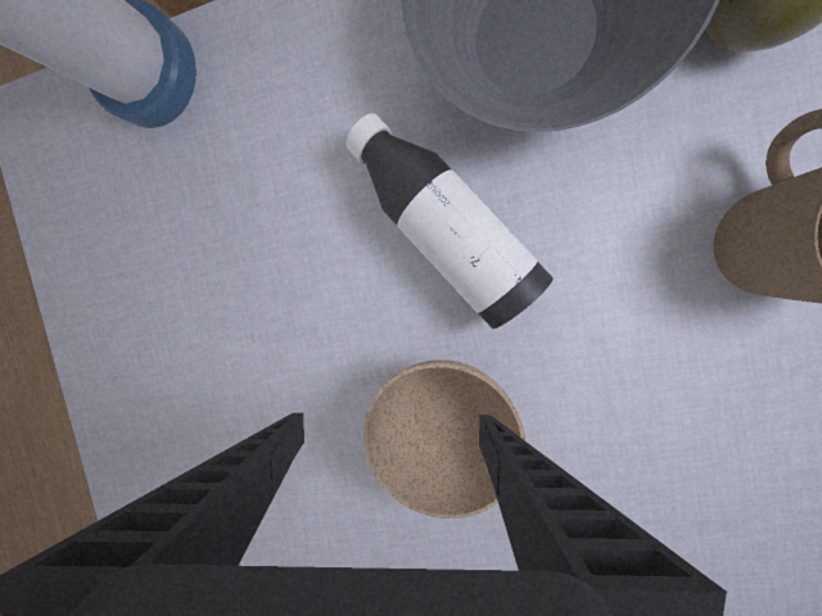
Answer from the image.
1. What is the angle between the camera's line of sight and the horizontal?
79 deg
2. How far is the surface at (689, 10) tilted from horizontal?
51 deg
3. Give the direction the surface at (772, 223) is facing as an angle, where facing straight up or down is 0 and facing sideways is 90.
88 deg
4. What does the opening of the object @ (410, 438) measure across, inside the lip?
0.10 meters
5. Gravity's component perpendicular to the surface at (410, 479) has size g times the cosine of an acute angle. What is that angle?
71 deg
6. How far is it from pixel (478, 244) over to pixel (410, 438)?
0.16 meters
